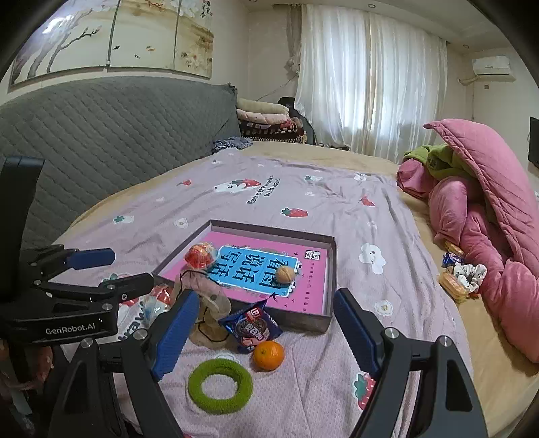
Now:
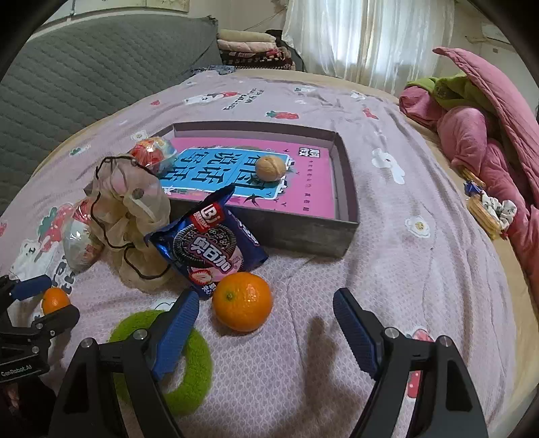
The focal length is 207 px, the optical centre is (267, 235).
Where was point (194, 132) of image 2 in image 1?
[227, 230]
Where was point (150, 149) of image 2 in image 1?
[204, 253]
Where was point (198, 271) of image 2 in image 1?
[246, 339]
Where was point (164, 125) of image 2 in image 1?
[201, 216]
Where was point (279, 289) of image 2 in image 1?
[288, 349]
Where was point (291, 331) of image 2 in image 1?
[293, 370]
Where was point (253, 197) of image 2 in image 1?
[274, 295]
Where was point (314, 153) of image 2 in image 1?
[316, 256]
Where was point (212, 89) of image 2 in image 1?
[235, 174]
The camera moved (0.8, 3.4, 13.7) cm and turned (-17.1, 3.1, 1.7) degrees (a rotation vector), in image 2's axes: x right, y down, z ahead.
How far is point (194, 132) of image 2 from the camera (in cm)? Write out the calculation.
Match in image 1: (227, 230)
Lens distortion: too large to triangulate
Depth by eye ≈ 33.0 cm
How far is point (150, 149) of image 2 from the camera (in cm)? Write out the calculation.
Match in image 1: (204, 253)
Lens distortion: too large to triangulate
Depth by eye ≈ 20.2 cm
